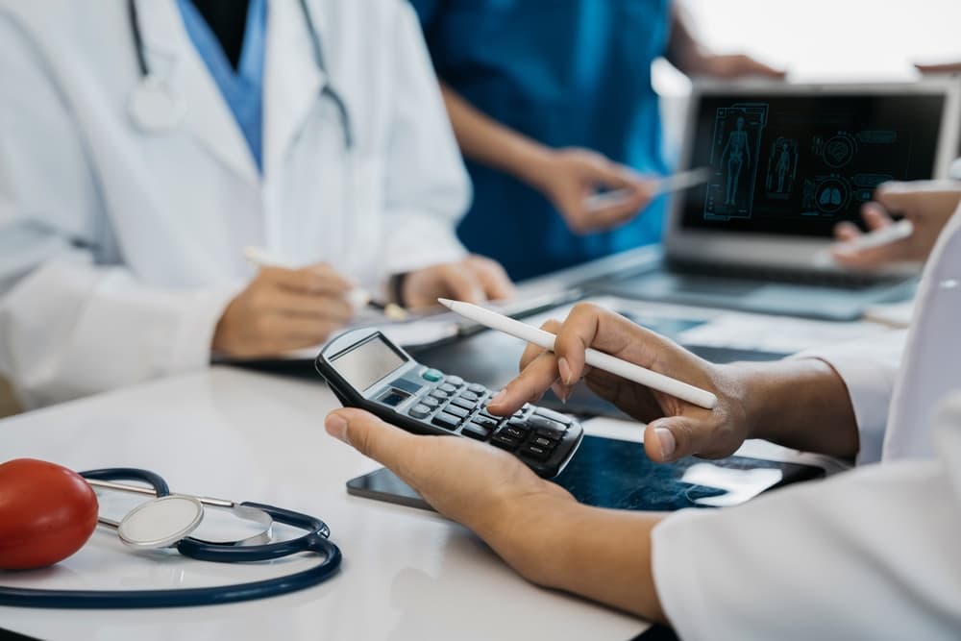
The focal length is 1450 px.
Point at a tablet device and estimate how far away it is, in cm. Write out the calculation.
Location: (631, 478)
Edge pixels: (347, 485), (824, 474)
Apparent span = √((824 − 347)² + (485 − 474)²) = 477 px
Actual span ≈ 27.4 cm
Distance = focal length × actual span / apparent span = 1450 × 27.4 / 477 = 83.3 cm
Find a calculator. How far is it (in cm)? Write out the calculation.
Location: (441, 401)
Edge pixels: (318, 355), (576, 451)
Apparent span = √((576 − 318)² + (451 − 355)²) = 275 px
Actual span ≈ 15.3 cm
Distance = focal length × actual span / apparent span = 1450 × 15.3 / 275 = 80.7 cm
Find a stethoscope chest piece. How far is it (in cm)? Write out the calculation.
Location: (160, 522)
Edge pixels: (119, 535), (203, 507)
Apparent span = √((203 − 119)² + (535 − 507)²) = 89 px
Actual span ≈ 4.6 cm
Distance = focal length × actual span / apparent span = 1450 × 4.6 / 89 = 74.9 cm
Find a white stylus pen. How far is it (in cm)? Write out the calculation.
Location: (589, 356)
Edge pixels: (437, 300), (716, 404)
Apparent span = √((716 − 437)² + (404 − 300)²) = 298 px
Actual span ≈ 16.4 cm
Distance = focal length × actual span / apparent span = 1450 × 16.4 / 298 = 79.8 cm
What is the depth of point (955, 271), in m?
0.795
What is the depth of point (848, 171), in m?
1.131
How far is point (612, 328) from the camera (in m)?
0.823
